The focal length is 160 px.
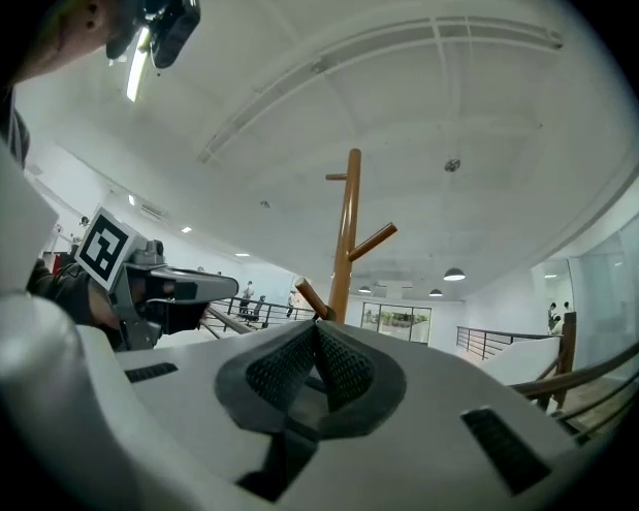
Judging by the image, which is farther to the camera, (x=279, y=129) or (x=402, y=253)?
(x=402, y=253)

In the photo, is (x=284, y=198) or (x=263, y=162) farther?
(x=284, y=198)

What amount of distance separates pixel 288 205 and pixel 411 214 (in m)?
3.226

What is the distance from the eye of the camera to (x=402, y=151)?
2086 millimetres

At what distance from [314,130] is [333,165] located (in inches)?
30.41

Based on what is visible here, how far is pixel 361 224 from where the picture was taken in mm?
4381

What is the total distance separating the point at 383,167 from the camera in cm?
249.6

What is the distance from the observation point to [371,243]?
0.255m

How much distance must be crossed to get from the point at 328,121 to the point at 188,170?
121.73 inches

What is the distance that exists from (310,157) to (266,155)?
86.5 cm

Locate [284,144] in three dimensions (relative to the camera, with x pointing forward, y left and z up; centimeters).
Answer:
(236.2, 61.9, 196.7)

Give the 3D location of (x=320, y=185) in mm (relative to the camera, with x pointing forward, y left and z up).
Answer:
(3255, -25, 1545)

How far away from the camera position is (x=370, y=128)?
187.2 cm

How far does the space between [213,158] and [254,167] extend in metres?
0.911

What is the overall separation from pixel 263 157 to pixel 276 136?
1.940ft

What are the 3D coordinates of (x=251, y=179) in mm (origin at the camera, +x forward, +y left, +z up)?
(3326, 1631, 1817)

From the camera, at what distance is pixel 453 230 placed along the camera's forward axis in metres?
3.525

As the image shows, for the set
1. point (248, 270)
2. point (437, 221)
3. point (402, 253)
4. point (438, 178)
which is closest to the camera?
point (438, 178)

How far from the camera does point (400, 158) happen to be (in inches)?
87.57

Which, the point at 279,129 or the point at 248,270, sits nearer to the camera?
the point at 279,129

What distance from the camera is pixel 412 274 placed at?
644.8 cm

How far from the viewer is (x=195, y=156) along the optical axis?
96.12 inches

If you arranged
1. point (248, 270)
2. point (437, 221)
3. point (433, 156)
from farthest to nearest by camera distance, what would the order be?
1. point (248, 270)
2. point (437, 221)
3. point (433, 156)
